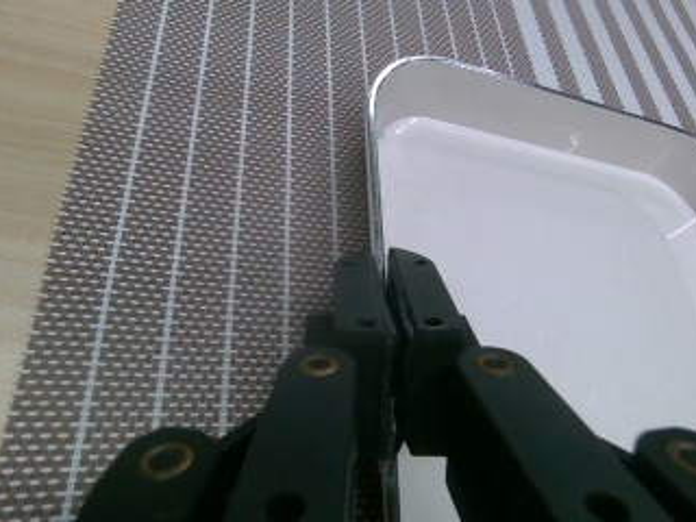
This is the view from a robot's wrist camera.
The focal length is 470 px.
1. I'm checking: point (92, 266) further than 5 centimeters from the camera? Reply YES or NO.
YES
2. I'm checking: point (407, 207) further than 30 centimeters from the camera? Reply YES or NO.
NO
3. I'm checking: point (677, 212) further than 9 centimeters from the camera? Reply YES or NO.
YES
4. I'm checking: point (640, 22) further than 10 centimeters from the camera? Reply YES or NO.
YES
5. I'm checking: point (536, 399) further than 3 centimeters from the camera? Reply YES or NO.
YES
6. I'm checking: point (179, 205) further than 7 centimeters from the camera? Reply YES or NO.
YES
